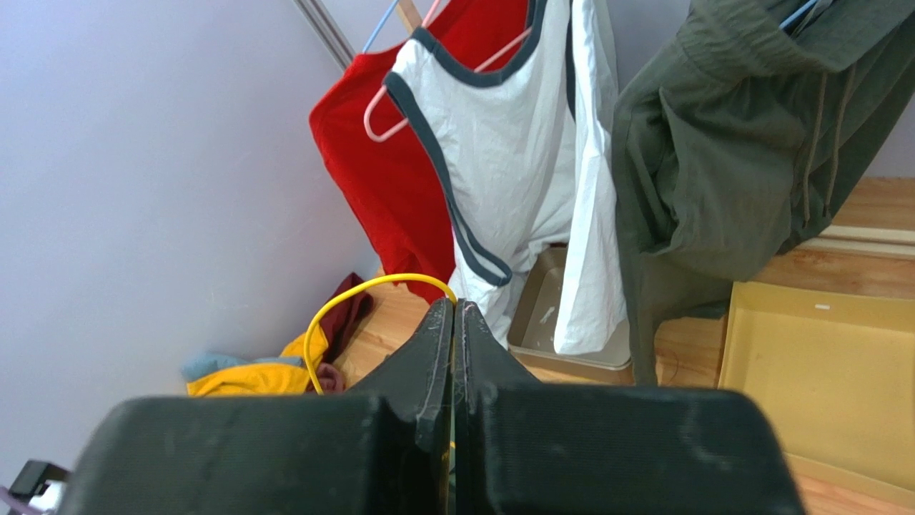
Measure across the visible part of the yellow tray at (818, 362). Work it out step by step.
True size ≈ 20.6 cm
Opposite edges: (813, 476), (834, 293)
Size in pixels = √((834 - 813)² + (476 - 293)²) = 184 px
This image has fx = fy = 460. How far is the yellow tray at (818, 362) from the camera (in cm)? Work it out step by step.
Distance = focal length · true size / size in pixels = 460 · 20.6 / 184 = 51.5 cm
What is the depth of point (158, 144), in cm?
71.4
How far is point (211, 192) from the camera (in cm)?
78.3
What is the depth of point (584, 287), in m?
0.402
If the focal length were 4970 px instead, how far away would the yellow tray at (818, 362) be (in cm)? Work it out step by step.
Distance = focal length · true size / size in pixels = 4970 · 20.6 / 184 = 556.4 cm
